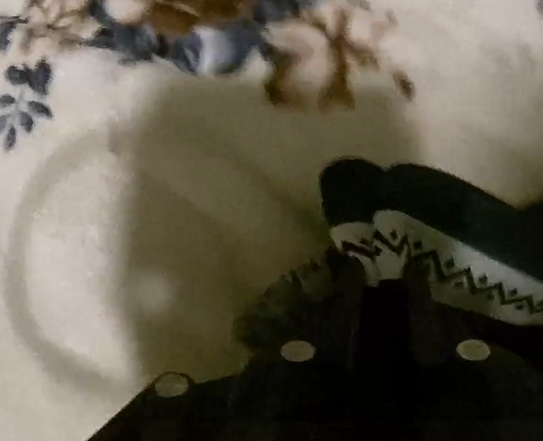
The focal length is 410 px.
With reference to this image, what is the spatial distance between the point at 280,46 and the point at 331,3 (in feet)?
0.128

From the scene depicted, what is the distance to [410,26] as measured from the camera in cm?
18.8

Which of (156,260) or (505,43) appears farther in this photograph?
(505,43)

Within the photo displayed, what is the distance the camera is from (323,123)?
0.174 metres

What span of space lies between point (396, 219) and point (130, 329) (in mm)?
113

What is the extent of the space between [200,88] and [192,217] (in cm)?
5.7

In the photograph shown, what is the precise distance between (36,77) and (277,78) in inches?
4.77

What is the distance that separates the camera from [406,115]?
178mm

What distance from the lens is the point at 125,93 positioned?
0.170 metres

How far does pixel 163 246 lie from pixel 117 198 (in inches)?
1.09

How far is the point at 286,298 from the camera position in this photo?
0.157m

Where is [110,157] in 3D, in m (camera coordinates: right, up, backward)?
(-0.070, 0.024, -0.164)

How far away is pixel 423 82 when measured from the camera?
0.598 ft

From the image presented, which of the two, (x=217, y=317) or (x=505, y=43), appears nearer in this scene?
(x=217, y=317)

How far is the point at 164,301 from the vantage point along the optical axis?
6.14 inches

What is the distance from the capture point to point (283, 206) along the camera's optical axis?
16.7 centimetres

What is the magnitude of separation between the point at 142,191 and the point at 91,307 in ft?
0.169

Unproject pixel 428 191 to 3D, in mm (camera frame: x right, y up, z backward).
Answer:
(63, 11, -156)

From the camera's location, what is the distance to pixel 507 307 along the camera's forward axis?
153 millimetres

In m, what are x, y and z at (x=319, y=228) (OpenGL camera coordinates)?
(0.020, -0.003, -0.166)
